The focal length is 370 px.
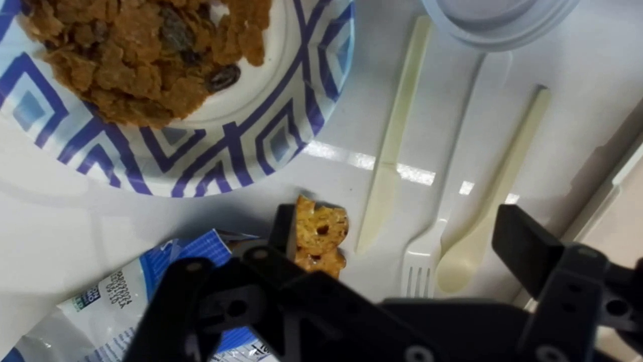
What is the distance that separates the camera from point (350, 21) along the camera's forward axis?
0.151 metres

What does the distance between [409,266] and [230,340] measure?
0.127m

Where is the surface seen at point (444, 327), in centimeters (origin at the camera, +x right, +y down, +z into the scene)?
(2.9, 3.5, 8.8)

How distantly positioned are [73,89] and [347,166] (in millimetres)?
141

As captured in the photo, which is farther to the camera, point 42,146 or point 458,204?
point 458,204

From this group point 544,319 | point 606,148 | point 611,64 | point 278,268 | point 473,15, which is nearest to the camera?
point 544,319

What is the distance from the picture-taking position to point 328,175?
0.221m

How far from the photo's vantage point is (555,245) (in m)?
0.125

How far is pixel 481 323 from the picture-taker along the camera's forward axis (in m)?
0.090

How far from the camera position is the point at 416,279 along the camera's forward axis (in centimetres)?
25.8

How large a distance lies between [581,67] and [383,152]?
0.409ft

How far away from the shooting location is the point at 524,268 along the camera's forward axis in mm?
137

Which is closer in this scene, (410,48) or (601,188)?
(410,48)

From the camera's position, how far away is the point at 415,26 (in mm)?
190

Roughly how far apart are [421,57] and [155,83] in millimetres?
134

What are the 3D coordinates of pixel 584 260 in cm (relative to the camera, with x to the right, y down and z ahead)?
(7.9, 2.3, 11.1)

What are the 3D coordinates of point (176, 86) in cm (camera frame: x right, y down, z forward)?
(-7.0, -4.6, 17.6)

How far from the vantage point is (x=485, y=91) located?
21.2cm

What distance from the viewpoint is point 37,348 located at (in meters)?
0.212

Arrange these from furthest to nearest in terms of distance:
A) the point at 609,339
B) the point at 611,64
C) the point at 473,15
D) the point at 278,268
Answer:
1. the point at 609,339
2. the point at 611,64
3. the point at 473,15
4. the point at 278,268

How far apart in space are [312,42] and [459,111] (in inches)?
3.95

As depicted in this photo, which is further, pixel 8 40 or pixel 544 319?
pixel 8 40

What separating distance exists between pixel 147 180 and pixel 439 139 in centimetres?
16.1
